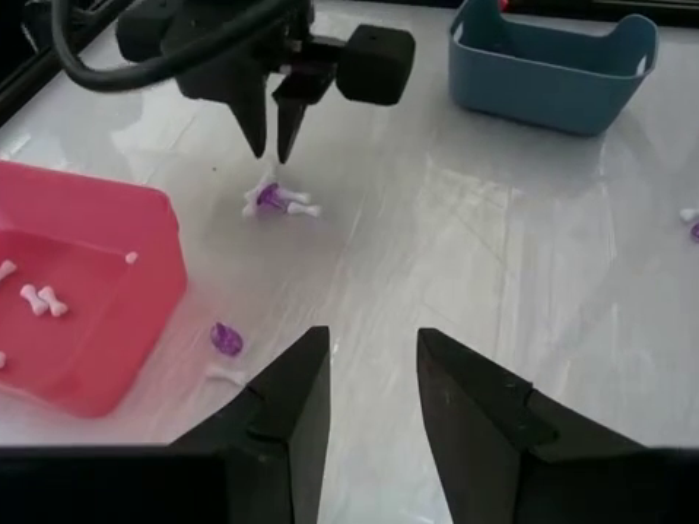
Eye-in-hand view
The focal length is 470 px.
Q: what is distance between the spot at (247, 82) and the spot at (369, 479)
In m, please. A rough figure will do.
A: 0.21 metres.
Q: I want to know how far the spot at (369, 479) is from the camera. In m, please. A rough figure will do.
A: 0.24 metres.
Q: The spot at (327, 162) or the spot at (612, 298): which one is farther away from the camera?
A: The spot at (327, 162).
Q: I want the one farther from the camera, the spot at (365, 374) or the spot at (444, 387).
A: The spot at (365, 374).
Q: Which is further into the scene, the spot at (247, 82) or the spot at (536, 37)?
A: The spot at (536, 37).
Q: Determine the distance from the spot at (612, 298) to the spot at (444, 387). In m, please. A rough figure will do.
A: 0.26 metres.
